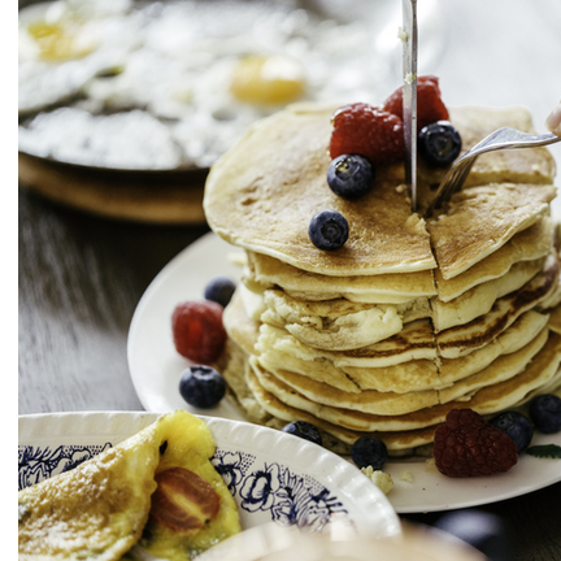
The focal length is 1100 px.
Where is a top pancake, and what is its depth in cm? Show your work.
Position in the image: (378, 218)
Edges: (204, 198), (555, 192)
Apparent size = sqrt((555 - 204)^2 + (198 - 192)^2) = 351 px
Actual size: about 13.6 cm
Depth = focal length * actual size / apparent size = 1100 * 13.6 / 351 = 42.6 cm
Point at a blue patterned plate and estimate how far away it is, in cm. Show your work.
Position in the image: (242, 466)
Edges: (18, 427), (392, 508)
Apparent size = sqrt((392 - 18)^2 + (508 - 427)^2) = 383 px
Actual size: about 13.1 cm
Depth = focal length * actual size / apparent size = 1100 * 13.1 / 383 = 37.6 cm
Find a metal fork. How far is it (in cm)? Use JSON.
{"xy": [492, 146], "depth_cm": 40.1}
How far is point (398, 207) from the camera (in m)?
0.419
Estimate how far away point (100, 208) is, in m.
0.549
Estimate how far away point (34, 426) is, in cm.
38.1
